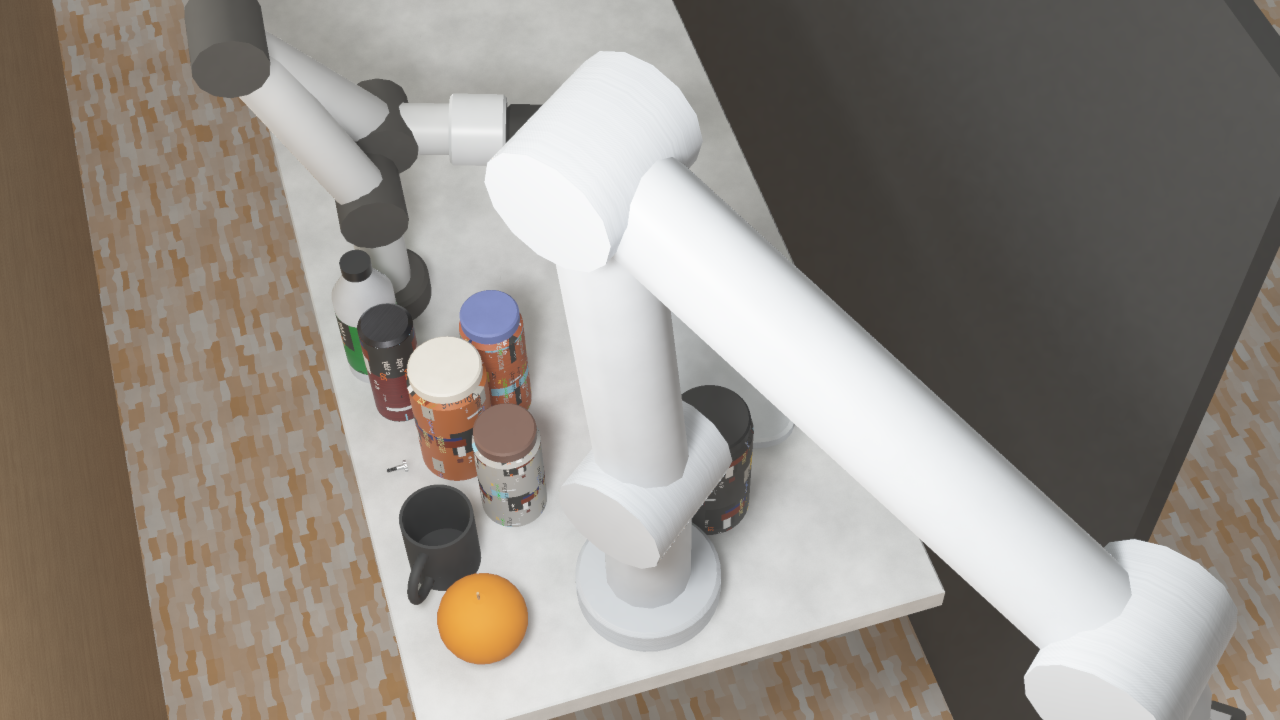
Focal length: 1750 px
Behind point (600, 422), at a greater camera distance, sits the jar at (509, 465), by 0.7 ft.
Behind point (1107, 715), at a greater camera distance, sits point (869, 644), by 4.3 ft.
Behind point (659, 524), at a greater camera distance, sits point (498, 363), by 0.8 ft.
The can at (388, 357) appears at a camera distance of 5.4 ft.
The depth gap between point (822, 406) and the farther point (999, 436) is 2.5 ft.
